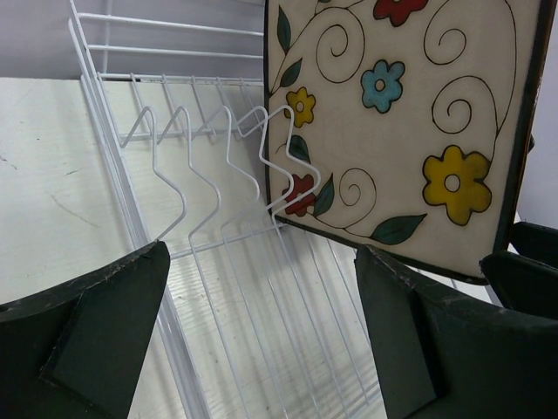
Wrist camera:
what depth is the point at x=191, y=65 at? 33.6 cm from the camera.
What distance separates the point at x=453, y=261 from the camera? Depth: 22.1 cm.
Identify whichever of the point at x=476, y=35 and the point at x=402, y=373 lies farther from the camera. The point at x=476, y=35, by depth.
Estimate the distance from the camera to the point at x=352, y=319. 37.3 cm, roughly.
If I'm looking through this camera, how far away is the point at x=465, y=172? Maybe 20.9 cm.
